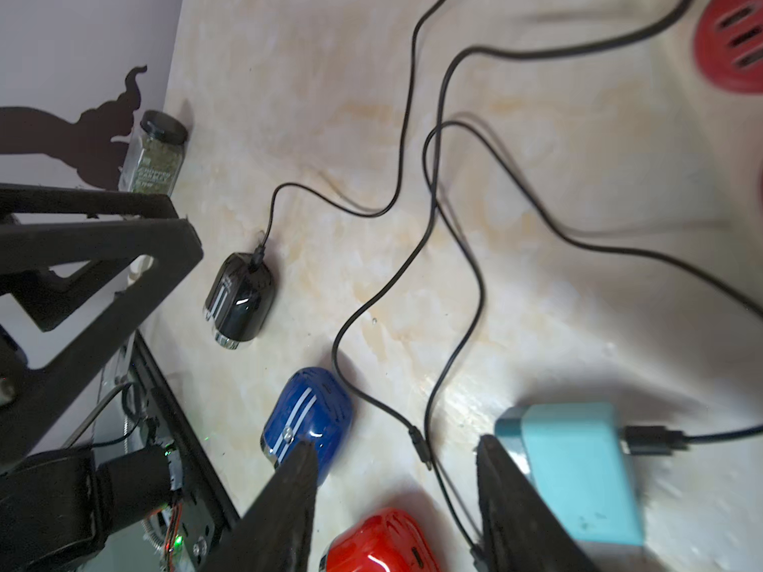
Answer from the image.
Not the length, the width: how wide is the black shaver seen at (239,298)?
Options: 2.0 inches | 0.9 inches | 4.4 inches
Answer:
2.0 inches
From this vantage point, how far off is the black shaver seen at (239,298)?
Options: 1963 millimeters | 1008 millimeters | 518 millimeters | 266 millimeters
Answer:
266 millimeters
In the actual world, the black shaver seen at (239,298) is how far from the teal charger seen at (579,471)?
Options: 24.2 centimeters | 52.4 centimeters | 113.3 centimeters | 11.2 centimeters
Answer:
24.2 centimeters
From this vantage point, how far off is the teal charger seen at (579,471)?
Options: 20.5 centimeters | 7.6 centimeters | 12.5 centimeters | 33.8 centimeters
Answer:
12.5 centimeters
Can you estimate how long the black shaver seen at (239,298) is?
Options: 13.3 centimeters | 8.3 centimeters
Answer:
8.3 centimeters
